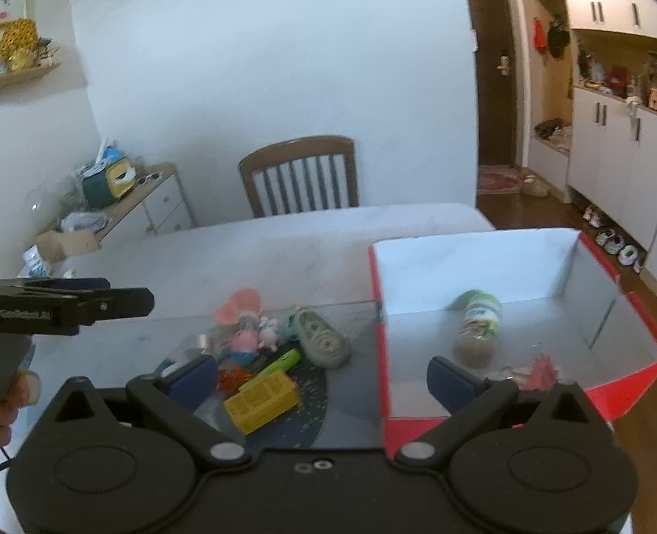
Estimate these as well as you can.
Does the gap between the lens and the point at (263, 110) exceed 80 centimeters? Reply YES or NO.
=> YES.
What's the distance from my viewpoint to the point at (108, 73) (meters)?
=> 0.990 meters.
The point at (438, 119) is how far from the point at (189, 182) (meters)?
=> 1.091 meters.
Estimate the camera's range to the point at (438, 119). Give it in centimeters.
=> 114.4 centimeters.
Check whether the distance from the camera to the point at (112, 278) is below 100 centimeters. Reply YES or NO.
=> YES.
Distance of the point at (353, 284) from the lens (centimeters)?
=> 47.2 centimeters.
